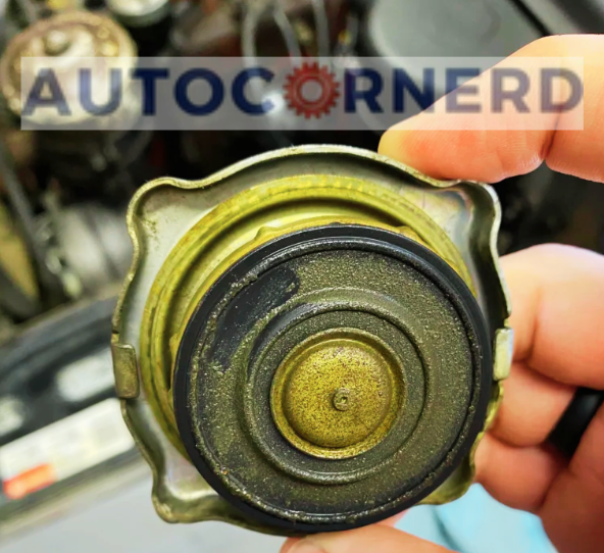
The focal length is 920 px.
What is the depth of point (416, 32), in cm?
17.6
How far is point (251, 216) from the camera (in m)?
0.131
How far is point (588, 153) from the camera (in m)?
0.150
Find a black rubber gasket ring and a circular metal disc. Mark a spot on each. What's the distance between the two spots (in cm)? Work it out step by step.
Black rubber gasket ring: at (290, 243), depth ≈ 12.0 cm
Circular metal disc: at (333, 378), depth ≈ 12.4 cm
Gap across the image ≈ 1.9 cm
Depth gap = 12.4 − 12.0 = 0.4 cm
Straight-line distance = √(gap across the image² + depth gap²) = √(1.9² + 0.4²) = 1.9 cm
